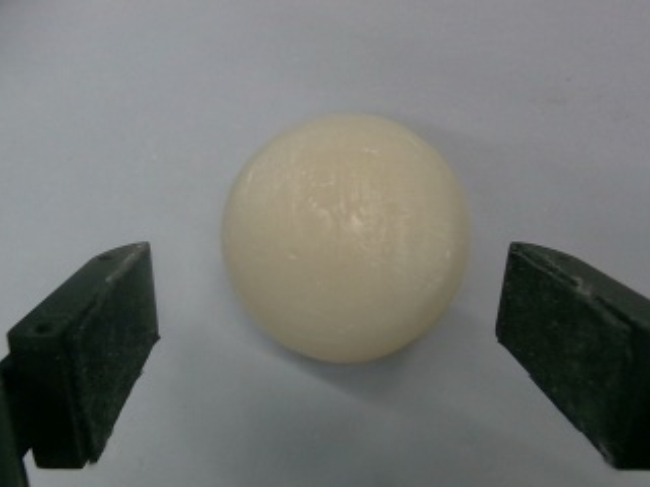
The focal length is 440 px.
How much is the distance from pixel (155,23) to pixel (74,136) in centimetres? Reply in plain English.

Just about 5.5 cm.

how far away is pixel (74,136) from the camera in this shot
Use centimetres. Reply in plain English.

Close to 16.3 cm.

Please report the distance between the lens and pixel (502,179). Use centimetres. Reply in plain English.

Its depth is about 14.2 cm.

